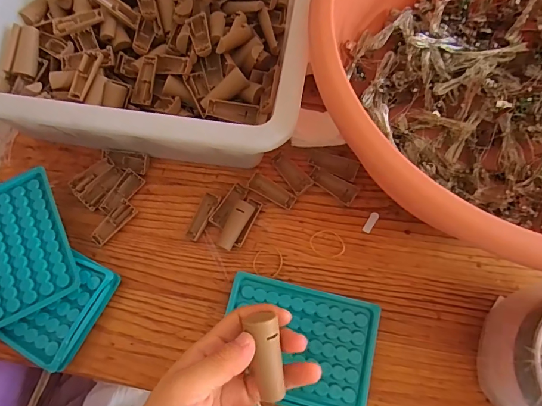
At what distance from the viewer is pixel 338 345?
1.136ft

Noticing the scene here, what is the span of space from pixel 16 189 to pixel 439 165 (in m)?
0.40

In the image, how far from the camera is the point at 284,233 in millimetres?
388

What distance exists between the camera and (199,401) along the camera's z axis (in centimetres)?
21.1

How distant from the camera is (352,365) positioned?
1.121 feet

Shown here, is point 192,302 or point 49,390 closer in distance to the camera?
point 192,302

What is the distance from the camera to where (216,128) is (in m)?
0.28

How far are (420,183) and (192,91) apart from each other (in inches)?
9.07

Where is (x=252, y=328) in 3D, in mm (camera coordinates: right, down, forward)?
(-11, 75, 236)

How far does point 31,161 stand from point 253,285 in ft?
0.89

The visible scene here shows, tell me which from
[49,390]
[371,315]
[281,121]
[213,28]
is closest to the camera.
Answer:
[281,121]

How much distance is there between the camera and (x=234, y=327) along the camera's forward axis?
0.25 metres

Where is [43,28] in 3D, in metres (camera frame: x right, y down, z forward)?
(-0.228, -0.175, 0.385)

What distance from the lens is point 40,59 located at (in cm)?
37.8

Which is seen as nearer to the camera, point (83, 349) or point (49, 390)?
point (83, 349)

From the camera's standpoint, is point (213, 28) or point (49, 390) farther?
point (49, 390)

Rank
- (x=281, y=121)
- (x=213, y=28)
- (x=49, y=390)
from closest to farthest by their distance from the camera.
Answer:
(x=281, y=121) < (x=213, y=28) < (x=49, y=390)

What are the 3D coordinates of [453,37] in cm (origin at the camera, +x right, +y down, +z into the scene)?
(16.4, -14.9, 36.3)

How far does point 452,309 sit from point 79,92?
395 mm

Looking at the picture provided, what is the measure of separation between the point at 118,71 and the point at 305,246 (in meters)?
0.26

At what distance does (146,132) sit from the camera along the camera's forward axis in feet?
0.95

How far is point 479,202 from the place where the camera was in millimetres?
336

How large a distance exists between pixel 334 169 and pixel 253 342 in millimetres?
215
